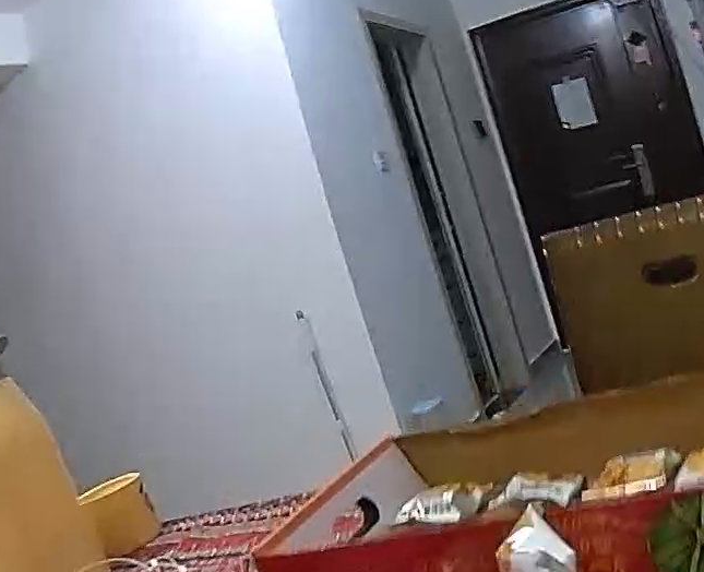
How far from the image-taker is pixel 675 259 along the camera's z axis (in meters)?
1.235

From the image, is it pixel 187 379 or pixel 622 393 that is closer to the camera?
pixel 622 393

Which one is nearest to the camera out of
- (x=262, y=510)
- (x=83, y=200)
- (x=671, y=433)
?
(x=671, y=433)

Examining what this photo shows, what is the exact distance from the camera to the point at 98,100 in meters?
3.512

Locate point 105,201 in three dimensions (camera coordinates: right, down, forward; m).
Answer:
(-1.127, -0.415, 3.579)

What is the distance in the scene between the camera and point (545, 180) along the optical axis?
16.103ft

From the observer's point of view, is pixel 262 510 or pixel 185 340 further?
pixel 185 340

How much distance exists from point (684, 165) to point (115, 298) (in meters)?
3.237

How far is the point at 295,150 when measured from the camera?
310.1 centimetres

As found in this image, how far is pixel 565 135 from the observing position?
4.811 m

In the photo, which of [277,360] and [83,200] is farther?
[83,200]

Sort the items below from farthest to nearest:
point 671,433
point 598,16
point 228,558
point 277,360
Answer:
point 598,16 > point 277,360 > point 228,558 > point 671,433

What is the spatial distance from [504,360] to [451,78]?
1.695 m

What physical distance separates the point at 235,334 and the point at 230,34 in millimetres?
1221

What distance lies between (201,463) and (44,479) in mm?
2849

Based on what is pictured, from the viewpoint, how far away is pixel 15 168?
3.840m

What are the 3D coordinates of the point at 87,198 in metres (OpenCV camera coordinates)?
(-1.229, -0.441, 3.623)

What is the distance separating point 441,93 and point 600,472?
4.088 m

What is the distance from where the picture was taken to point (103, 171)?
3555 millimetres

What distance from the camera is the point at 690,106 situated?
4449 mm

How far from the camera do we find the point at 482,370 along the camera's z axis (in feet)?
13.301

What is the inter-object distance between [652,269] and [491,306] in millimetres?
3118

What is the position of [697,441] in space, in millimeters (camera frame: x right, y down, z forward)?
(263, 115, 573)
